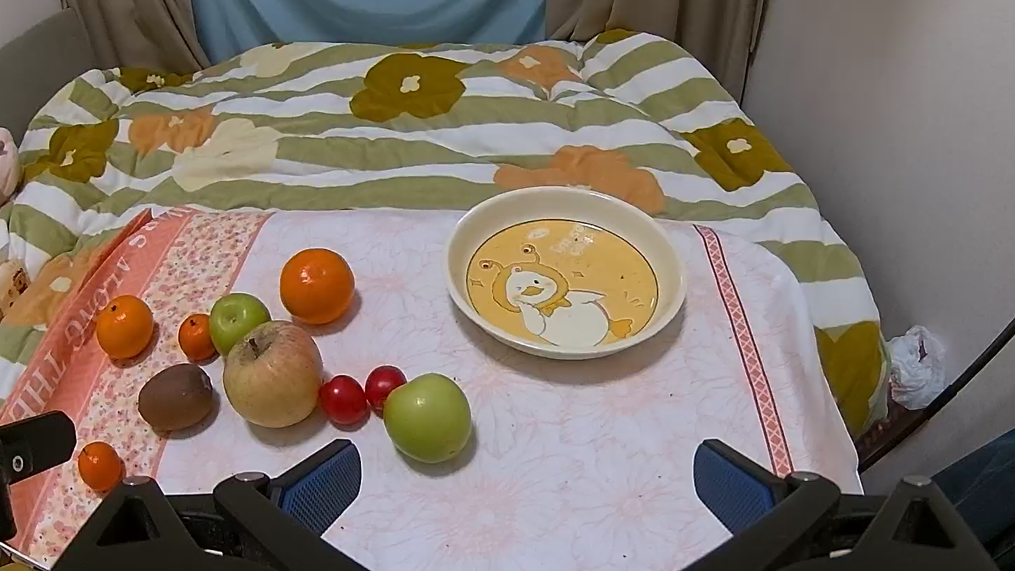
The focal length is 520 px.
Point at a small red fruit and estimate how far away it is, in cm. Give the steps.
Location: (385, 378)
Endpoints: (368, 401), (396, 367)
Size in the image = √((396 - 368)² + (401 - 367)²) = 44 px
Actual size ≈ 3.1 cm
Depth = focal length · actual size / size in the image = 520 · 3.1 / 44 = 36.6 cm
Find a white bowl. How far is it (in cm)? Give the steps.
Location: (568, 318)
Endpoints: (446, 272), (684, 272)
Size in the image = 684 - 446 = 238 px
Actual size ≈ 19.7 cm
Depth = focal length · actual size / size in the image = 520 · 19.7 / 238 = 43.0 cm
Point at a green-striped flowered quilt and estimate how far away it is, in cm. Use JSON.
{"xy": [299, 125], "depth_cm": 96.4}
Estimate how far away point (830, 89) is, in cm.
100.2
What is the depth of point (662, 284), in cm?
43.7
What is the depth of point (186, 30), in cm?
119.9
